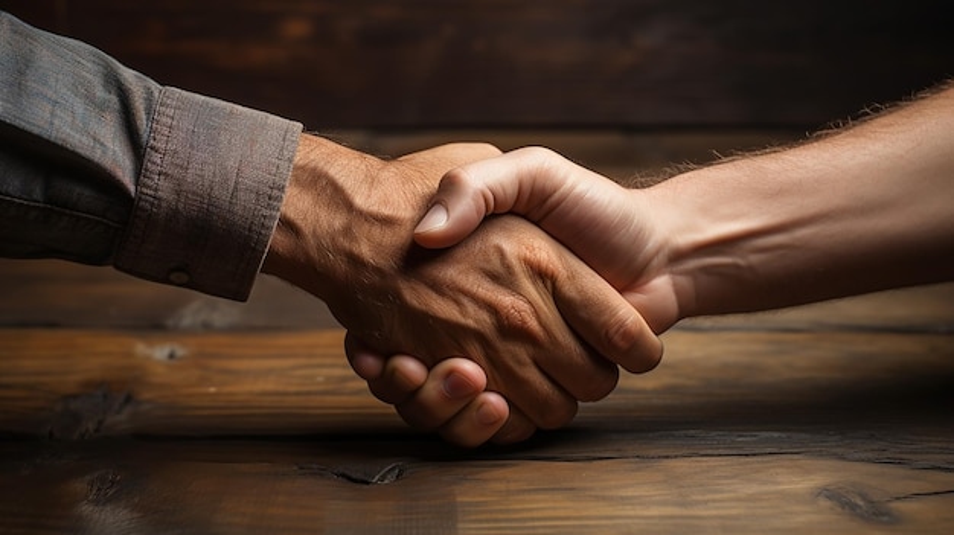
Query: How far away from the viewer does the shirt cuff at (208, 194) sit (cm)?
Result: 80.3 cm
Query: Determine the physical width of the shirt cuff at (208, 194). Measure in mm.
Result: 82 mm
